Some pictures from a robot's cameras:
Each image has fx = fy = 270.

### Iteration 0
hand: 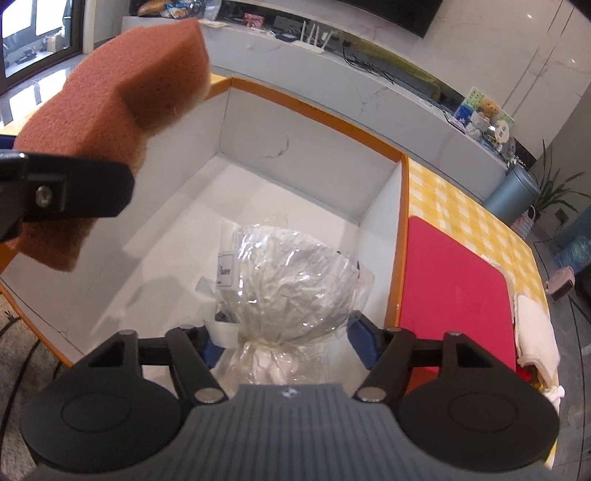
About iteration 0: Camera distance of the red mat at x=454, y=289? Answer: About 16 cm

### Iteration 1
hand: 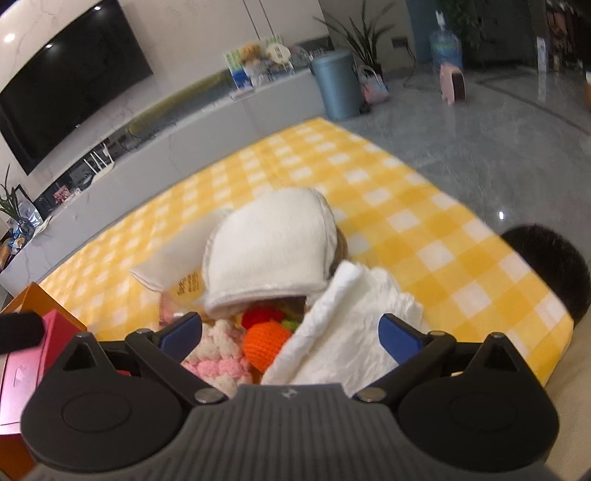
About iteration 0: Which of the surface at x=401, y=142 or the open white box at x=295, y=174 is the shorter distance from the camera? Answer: The open white box at x=295, y=174
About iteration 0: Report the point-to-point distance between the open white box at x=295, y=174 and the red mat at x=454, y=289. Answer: About 22 cm

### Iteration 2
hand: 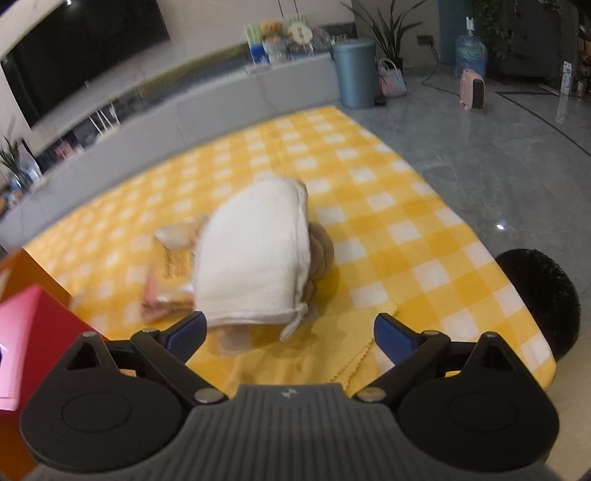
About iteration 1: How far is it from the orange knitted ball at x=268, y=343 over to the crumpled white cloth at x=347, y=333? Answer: About 6 cm
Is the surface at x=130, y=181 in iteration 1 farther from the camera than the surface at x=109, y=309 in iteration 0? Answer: Yes
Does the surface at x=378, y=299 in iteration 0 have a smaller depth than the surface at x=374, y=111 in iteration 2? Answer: Yes
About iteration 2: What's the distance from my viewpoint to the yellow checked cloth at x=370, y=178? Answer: About 31 cm
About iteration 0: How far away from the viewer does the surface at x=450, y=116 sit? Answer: About 140 cm
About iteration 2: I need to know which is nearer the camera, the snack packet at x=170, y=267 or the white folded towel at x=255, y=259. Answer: The white folded towel
